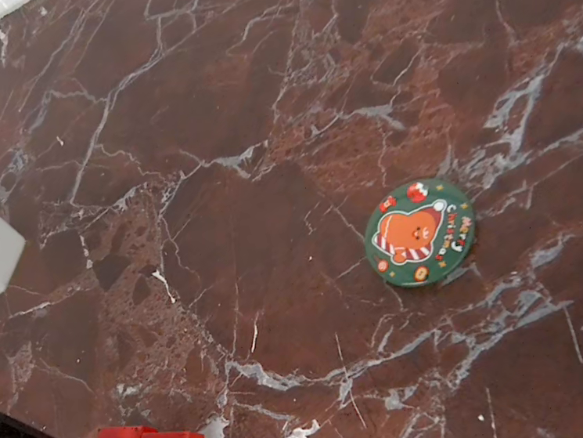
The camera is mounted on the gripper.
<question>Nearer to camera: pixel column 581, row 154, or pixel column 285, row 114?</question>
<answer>The closer one is pixel column 581, row 154.</answer>
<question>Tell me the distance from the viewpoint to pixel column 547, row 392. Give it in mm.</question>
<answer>Estimated at 209 mm.</answer>
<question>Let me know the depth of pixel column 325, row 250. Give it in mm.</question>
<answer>Roughly 276 mm.</answer>
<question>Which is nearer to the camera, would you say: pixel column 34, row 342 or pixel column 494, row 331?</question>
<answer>Pixel column 494, row 331 is closer.</answer>
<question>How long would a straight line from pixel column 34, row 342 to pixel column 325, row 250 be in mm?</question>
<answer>Around 215 mm.</answer>
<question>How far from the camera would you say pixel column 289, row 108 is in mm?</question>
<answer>I'd say 322 mm.</answer>
